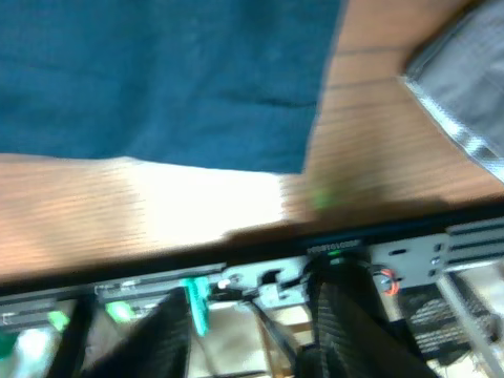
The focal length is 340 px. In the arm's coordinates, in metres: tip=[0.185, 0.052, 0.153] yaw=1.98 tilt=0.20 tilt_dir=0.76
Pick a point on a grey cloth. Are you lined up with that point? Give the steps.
Grey cloth: at (499, 77)
Spot straight below the gripper: (237, 98)
Gap right in the picture ≈ 0.163 m
Gap up in the picture ≈ 0.020 m
Picture right, in the arm's axes = (cos(yaw), sin(yaw)) = (cos(1.98), sin(1.98)) = (-0.398, 0.917)
Picture up, in the arm's axes = (-sin(yaw), cos(yaw)) = (-0.917, -0.398)
Move = gap right × picture right + gap up × picture up = 0.163 × (-0.398, 0.917) + 0.020 × (-0.917, -0.398) = (-0.083, 0.142) m
Target = tip + move = (0.185, 0.052) + (-0.083, 0.142) = (0.102, 0.194) m
Distance to move = √((-0.083)² + 0.142²) = 0.164 m
Lined up (within 0.02 m)? 0.164 ≥ 0.02, so no
